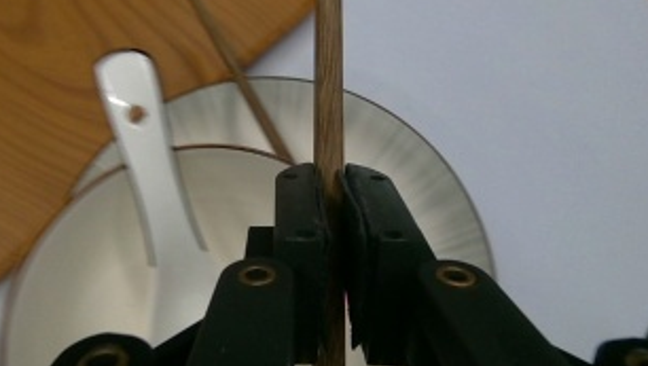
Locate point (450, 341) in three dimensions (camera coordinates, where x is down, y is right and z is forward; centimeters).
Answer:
(2.1, 1.6, 6.2)

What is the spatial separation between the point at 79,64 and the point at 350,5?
0.499 feet

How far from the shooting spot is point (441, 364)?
64 millimetres

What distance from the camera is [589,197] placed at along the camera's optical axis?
0.249 m

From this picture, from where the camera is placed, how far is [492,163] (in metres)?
0.247

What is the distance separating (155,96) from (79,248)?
53 millimetres

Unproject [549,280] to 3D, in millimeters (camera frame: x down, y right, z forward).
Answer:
(47, 109, 230)

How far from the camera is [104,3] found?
0.241 metres

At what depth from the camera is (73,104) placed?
21.9cm

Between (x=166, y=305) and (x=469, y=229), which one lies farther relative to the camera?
(x=469, y=229)

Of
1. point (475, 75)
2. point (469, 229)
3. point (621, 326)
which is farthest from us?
point (475, 75)

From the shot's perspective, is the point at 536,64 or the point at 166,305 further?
the point at 536,64

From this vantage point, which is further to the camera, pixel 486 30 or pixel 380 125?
pixel 486 30

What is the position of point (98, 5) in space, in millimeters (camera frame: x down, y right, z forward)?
(-96, -122, 239)

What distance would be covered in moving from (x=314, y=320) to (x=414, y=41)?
220 millimetres

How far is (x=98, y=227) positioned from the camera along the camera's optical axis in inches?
5.50

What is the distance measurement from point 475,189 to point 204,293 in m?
0.147

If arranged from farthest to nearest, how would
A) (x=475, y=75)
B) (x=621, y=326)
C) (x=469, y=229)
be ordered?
(x=475, y=75) > (x=621, y=326) > (x=469, y=229)

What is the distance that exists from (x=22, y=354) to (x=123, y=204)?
5.1 cm

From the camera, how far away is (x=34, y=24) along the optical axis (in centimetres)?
23.0

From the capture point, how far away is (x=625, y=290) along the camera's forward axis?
0.235 meters

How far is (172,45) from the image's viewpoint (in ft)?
0.783

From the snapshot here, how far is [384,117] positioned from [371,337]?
0.145 meters
